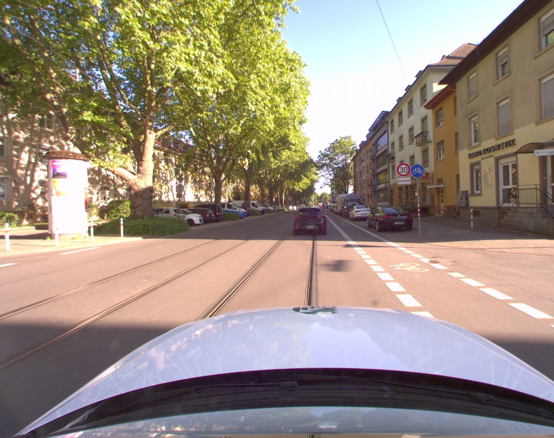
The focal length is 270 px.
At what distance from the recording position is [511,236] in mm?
9466

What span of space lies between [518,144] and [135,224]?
20.2 m

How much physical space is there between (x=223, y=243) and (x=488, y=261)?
922 cm

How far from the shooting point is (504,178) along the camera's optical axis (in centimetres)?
1309

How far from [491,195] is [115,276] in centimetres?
1752

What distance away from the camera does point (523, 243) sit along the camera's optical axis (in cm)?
840

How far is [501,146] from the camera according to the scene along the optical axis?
42.0 ft

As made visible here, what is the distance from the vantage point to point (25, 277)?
279 inches

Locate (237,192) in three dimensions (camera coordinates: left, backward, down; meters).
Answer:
(9.84, -72.42, -6.91)

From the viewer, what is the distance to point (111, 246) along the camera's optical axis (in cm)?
1176

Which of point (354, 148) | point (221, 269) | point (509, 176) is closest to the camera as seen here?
point (221, 269)

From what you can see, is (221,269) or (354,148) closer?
(221,269)

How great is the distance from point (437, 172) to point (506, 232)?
1309 centimetres

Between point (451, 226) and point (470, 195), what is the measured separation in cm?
386

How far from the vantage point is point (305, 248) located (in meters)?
9.49

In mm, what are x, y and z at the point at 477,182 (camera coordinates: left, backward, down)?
(-12644, -15551, -2229)

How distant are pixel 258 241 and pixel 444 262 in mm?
7329

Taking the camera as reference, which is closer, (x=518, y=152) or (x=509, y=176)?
(x=518, y=152)

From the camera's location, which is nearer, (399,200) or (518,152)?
(518,152)

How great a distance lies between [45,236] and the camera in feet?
53.0

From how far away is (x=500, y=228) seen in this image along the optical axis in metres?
11.7

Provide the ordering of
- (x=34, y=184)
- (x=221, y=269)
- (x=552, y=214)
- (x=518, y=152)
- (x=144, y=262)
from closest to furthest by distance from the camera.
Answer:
1. (x=221, y=269)
2. (x=144, y=262)
3. (x=552, y=214)
4. (x=518, y=152)
5. (x=34, y=184)

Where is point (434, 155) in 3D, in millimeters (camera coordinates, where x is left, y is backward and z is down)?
(-14170, -22431, -5564)
